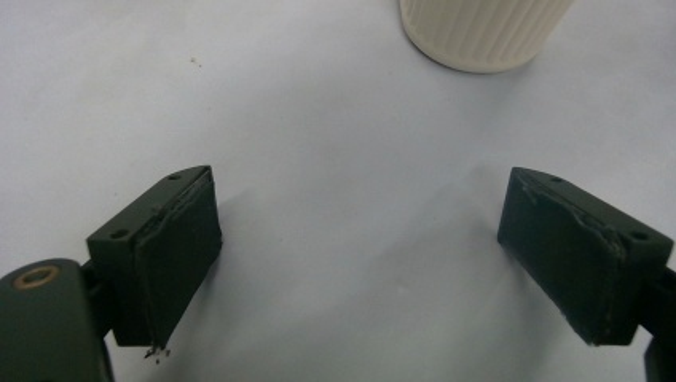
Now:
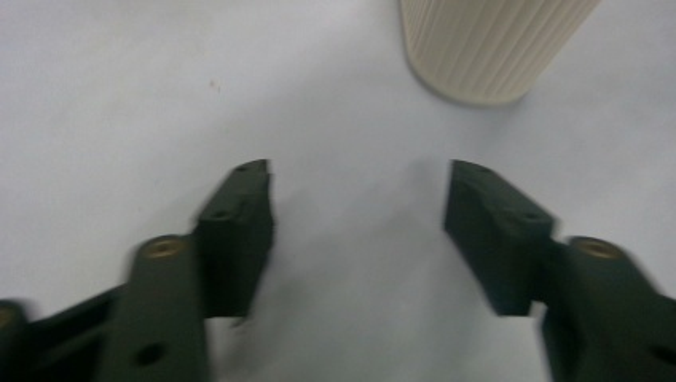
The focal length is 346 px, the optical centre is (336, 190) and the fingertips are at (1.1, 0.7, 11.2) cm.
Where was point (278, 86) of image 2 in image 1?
[263, 59]
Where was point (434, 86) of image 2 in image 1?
[433, 54]
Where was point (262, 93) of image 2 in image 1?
[246, 67]
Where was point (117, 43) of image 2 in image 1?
[93, 21]
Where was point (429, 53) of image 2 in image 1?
[426, 18]
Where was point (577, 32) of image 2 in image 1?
out of view
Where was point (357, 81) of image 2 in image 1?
[348, 50]
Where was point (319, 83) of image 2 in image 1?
[307, 54]
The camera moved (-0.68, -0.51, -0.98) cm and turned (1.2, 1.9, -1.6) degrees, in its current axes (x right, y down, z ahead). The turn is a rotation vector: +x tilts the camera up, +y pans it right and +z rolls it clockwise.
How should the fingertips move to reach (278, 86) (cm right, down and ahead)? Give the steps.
In image 1: (263, 59)
Lens distortion: small
Without the rotation = (263, 59) rotated by (-1.2, -1.9, 1.6) degrees = (255, 64)
Disparity in x = 255 - 278 = -23 px
Pixels from centre = 255 - 336 = -81 px
Depth = (focal length * move right - pixels from centre * move ahead) / disparity = (346 * (-0.68) - (-81) * (-0.98)) / (-23) = (-235.28 - 79.38) / (-23) = -314.66 / (-23) = 13.7 cm
Right of the camera = (x - centre x) * depth / focal length = (278 - 336) * 13.7 / 346 = -2.3 cm
Down from the camera = (y - centre y) * depth / focal length = (86 - 190) * 13.7 / 346 = -4.1 cm
Offset = (right, down, depth) - fingertips = (-2.3, -4.1, 13.7) - (1.1, 0.7, 11.2) = (-3.4, -4.8, 2.5) cm
Between the fingers? no
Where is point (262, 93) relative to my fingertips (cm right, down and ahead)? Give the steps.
In image 1: (246, 67)
Lens distortion: small
Without the rotation = (246, 67) rotated by (-1.2, -1.9, 1.6) degrees = (238, 71)
Disparity in x = 238 - 262 = -24 px
Pixels from centre = 238 - 336 = -98 px
Depth = (focal length * move right - pixels from centre * move ahead) / disparity = (346 * (-0.68) - (-98) * (-0.98)) / (-24) = (-235.28 - 96.04) / (-24) = -331.32 / (-24) = 13.8 cm
Right of the camera = (x - centre x) * depth / focal length = (262 - 336) * 13.8 / 346 = -3.0 cm
Down from the camera = (y - centre y) * depth / focal length = (93 - 190) * 13.8 / 346 = -3.9 cm
Offset = (right, down, depth) - fingertips = (-3.0, -3.9, 13.8) - (1.1, 0.7, 11.2) = (-4.1, -4.6, 2.6) cm
Between the fingers? no
